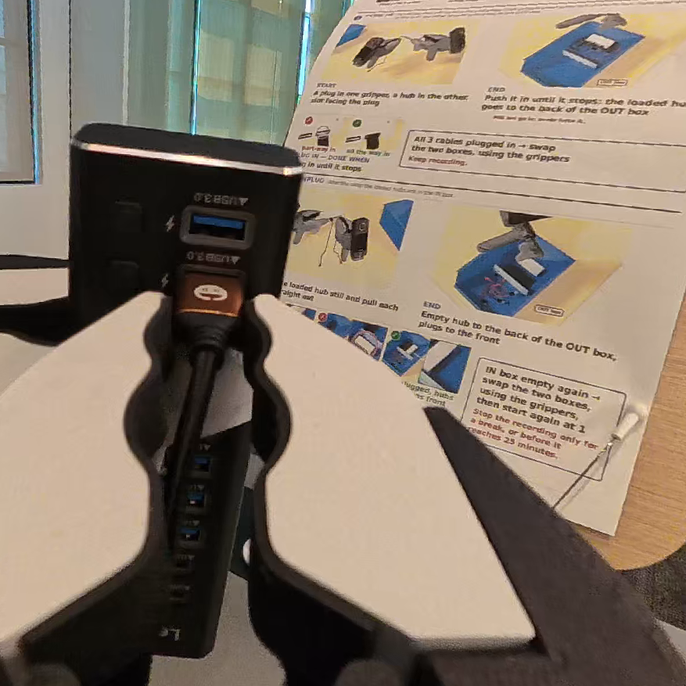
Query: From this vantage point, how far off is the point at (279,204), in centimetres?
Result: 13.7 cm.
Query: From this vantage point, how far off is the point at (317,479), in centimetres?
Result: 8.4 cm.
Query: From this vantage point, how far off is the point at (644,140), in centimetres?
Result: 41.9 cm.
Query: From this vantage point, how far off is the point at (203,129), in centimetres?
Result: 448.9 cm.
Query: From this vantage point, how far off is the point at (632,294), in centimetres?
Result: 40.9 cm.
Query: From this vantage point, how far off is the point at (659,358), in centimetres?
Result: 40.2 cm.
